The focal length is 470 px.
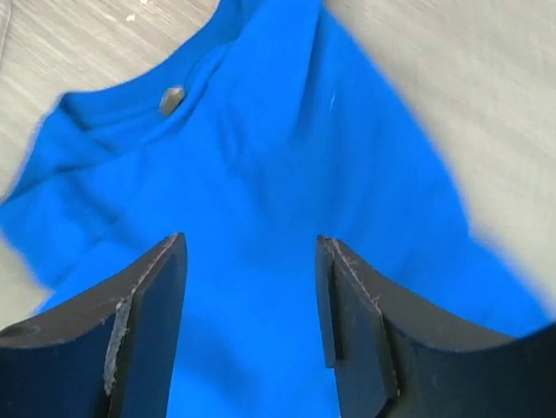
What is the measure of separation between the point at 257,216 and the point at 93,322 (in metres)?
0.204

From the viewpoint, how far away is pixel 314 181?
274 millimetres

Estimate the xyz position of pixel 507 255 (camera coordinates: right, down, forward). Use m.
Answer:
(0.129, 0.026, 0.266)

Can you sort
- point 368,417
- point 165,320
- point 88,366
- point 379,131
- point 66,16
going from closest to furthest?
point 88,366 < point 368,417 < point 165,320 < point 379,131 < point 66,16

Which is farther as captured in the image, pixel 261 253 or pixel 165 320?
pixel 261 253

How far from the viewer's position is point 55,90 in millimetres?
301

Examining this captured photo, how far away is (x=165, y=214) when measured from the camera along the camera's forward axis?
0.282 meters

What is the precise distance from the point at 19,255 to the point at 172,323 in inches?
8.16

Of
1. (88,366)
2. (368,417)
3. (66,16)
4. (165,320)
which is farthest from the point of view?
(66,16)

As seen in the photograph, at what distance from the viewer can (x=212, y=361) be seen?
280 mm

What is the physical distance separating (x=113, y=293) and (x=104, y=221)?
0.673ft

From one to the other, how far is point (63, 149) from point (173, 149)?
7.2cm

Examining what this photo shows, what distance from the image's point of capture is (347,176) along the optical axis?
0.271m

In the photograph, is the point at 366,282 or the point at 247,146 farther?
the point at 247,146

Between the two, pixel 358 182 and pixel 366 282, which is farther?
pixel 358 182

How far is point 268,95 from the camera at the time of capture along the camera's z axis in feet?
0.904

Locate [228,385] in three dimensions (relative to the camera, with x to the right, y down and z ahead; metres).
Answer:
(-0.030, 0.105, 0.279)

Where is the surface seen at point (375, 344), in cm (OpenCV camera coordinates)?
(1.7, 2.4, 8.3)

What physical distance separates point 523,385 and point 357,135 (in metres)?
0.236

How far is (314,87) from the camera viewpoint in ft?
0.895

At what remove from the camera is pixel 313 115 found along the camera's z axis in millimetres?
274

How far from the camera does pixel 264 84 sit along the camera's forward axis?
275 millimetres

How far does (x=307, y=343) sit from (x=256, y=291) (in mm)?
42
